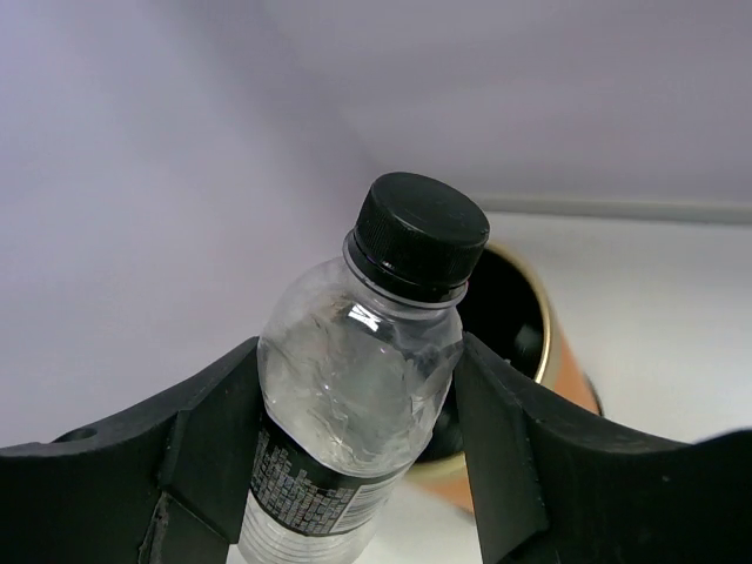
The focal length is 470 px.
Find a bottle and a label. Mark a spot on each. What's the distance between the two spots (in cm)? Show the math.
Bottle: pixel (361, 340), depth ≈ 11.3 cm
Label: pixel (309, 498), depth ≈ 12.1 cm
Gap across the image ≈ 4.5 cm
Depth gap = 12.1 - 11.3 = 0.8 cm
Straight-line distance = √(gap across the image² + depth gap²) = √(4.5² + 0.8²) = 4.6 cm
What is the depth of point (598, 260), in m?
0.65
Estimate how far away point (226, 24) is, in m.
0.60
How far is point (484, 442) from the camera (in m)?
0.11
